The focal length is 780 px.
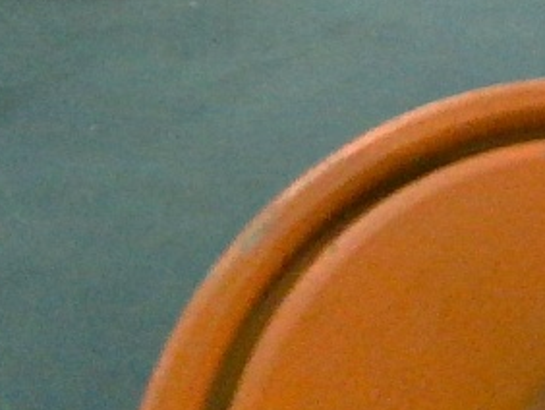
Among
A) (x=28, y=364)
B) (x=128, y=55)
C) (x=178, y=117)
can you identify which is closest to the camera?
(x=28, y=364)

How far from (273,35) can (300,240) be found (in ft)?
2.945

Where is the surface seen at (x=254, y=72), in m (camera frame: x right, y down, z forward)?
(-0.017, -0.141, 0.852)

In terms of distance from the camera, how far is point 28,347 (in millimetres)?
471

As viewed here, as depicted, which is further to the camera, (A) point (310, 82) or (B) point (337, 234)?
(A) point (310, 82)

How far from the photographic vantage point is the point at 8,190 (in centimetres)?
65.0

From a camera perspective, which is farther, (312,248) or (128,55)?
(128,55)

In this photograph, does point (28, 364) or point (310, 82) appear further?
point (310, 82)

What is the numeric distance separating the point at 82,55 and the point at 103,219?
38.7 cm

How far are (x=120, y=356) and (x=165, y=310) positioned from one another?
45 mm

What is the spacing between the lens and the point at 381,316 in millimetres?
83

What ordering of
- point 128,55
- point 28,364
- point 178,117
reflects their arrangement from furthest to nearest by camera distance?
point 128,55 > point 178,117 > point 28,364

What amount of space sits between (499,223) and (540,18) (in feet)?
3.216

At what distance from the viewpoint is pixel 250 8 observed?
106.8cm

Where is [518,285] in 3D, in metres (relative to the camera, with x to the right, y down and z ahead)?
(0.026, 0.009, 0.080)

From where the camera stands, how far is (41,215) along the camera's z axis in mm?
606

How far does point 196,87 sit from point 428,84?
0.238 metres

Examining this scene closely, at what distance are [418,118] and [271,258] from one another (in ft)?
0.078

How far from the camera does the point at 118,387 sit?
0.434 metres

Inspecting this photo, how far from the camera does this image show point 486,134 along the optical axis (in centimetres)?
8.8

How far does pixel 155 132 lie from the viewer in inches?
28.74

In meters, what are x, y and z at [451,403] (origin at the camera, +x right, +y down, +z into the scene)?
(0.019, 0.021, 0.080)

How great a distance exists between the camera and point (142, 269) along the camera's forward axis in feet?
1.747
